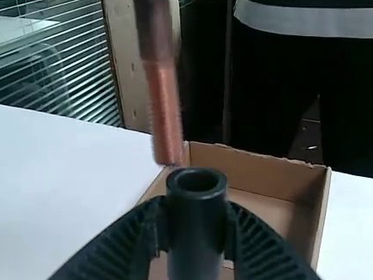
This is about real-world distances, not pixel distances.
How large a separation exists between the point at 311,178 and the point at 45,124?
0.391 m

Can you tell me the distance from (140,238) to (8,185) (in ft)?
1.275

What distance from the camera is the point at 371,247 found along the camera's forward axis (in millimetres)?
348

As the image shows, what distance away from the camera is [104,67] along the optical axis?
46.50 inches

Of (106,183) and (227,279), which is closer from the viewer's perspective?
(227,279)

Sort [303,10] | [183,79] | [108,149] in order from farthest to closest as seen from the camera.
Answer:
[183,79], [303,10], [108,149]

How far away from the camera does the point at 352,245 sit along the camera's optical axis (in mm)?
352

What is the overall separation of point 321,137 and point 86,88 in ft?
2.216

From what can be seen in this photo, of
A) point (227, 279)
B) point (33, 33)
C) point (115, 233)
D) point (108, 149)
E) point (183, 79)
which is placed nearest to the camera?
point (115, 233)

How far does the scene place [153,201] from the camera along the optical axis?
134 millimetres

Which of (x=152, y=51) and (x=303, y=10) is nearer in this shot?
(x=152, y=51)

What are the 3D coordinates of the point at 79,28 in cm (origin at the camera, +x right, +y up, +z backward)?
(-29.2, 30.3, -109.0)

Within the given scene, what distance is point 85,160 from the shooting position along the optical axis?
493mm

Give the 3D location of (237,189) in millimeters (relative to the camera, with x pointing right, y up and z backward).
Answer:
(58, -55, -428)

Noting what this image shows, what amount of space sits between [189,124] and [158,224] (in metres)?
1.539

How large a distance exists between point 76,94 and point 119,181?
2.419ft

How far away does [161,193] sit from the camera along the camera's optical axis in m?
0.376

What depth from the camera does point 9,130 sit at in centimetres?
57.0

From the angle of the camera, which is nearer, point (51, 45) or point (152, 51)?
point (152, 51)

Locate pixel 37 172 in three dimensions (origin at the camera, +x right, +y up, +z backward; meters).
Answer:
(-0.178, -0.039, -0.475)

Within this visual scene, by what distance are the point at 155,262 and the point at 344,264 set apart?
16.8 cm

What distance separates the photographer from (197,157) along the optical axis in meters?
0.430

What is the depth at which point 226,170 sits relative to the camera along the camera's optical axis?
424mm
